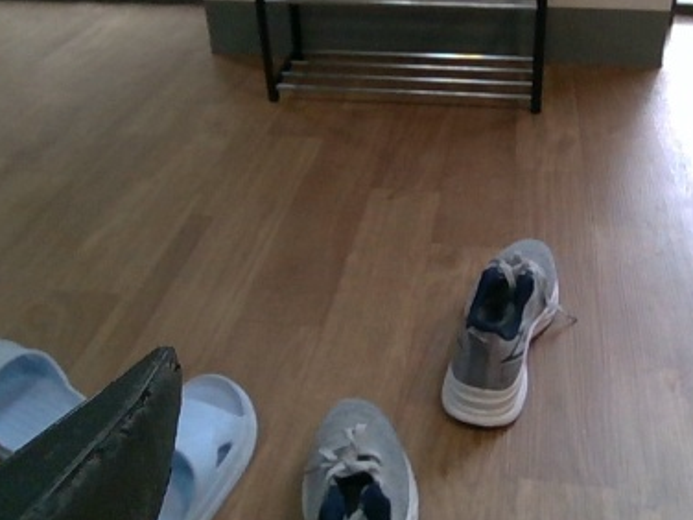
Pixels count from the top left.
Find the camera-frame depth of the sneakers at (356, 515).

~0.565m

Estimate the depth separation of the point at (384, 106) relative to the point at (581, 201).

~0.309m

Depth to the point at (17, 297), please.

~0.982m

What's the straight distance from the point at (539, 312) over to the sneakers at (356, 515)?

~0.317m

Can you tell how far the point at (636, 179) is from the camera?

~1.081m

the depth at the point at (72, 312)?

~0.946m

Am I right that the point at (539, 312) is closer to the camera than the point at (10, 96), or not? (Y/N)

Y

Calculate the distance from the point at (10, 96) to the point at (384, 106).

~0.751m

